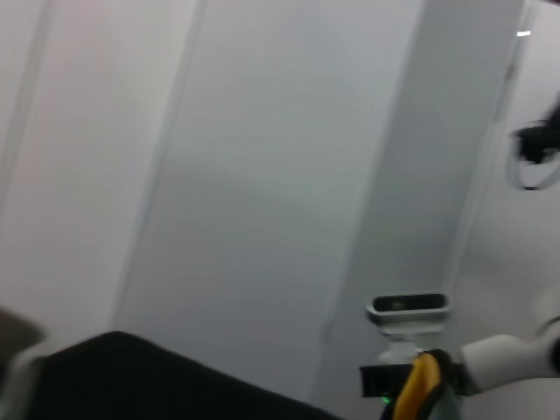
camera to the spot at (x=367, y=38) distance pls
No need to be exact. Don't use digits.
Nine hundred eighty-seven millimetres
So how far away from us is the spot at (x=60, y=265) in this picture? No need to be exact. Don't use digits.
Seven hundred eighty-seven millimetres
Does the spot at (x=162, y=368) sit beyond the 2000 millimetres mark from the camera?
No
